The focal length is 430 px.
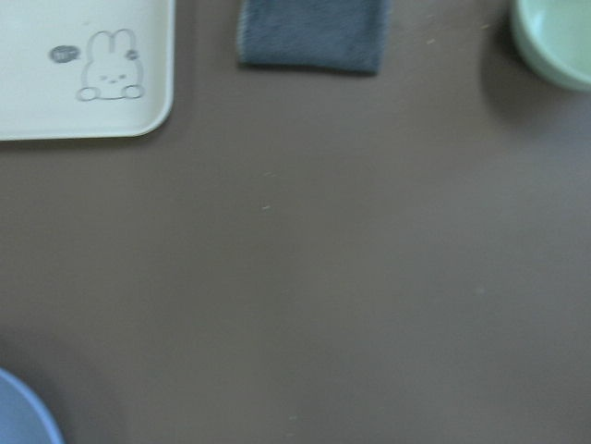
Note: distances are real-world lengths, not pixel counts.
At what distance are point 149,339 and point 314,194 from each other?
185 millimetres

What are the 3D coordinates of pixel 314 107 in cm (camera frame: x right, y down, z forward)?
(1.5, -9.5, 36.1)

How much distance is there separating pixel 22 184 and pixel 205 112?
17.6 cm

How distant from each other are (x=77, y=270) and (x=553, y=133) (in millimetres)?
415

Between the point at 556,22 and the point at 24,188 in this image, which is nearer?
the point at 556,22

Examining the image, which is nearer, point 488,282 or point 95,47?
point 488,282

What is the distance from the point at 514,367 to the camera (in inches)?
13.27

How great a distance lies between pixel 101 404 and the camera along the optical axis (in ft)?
1.188

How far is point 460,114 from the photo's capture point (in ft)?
1.150

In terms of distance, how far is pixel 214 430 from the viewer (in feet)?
1.157

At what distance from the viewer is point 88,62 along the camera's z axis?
377mm

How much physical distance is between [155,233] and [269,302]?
4.48 inches

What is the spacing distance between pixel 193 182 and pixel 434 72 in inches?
8.75

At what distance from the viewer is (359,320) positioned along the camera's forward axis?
348mm

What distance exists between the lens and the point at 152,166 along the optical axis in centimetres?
37.0

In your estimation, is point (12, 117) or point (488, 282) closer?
point (488, 282)

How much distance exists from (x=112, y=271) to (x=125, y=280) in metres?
0.014

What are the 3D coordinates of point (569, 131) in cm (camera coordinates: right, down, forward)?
(22.0, -7.2, 34.3)

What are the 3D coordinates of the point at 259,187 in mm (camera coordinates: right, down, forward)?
(-31, -28, 361)

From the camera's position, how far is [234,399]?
353 mm

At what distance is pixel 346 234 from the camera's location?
1.158 ft
